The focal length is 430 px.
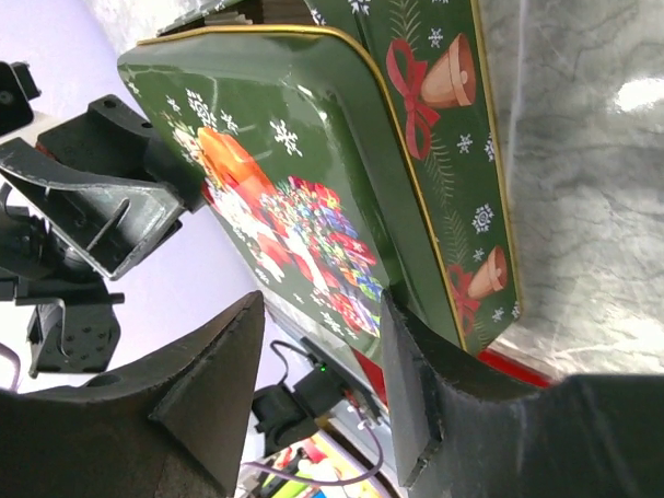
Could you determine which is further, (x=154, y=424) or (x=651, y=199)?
(x=651, y=199)

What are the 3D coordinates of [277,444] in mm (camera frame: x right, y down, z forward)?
(-74, 264, 577)

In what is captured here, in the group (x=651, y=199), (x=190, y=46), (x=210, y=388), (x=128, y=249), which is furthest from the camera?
(x=128, y=249)

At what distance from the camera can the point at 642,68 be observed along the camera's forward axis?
103 millimetres

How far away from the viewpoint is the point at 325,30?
103mm

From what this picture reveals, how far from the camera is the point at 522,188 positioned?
0.510 feet

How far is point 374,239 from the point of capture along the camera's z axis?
0.125 m

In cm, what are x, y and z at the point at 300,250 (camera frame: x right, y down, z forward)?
(-1.4, 0.0, 18.4)

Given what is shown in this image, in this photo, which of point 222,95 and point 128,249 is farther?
point 128,249

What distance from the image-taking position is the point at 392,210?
12.3 cm

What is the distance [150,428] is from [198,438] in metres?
0.023

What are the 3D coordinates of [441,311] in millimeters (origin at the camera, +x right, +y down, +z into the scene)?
(39, 22, 152)

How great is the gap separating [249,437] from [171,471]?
0.550 meters

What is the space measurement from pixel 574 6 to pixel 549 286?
0.105 metres

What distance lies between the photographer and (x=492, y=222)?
0.157 meters

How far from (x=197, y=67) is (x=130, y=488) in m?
0.124

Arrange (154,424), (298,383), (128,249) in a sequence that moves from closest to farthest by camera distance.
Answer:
(154,424), (128,249), (298,383)

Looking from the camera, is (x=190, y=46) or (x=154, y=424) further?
(x=190, y=46)

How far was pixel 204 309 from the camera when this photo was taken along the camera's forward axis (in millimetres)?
833

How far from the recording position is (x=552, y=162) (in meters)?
0.139

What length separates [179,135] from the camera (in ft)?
0.678

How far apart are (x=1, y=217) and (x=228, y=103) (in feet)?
0.886

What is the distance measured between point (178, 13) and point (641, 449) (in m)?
0.400
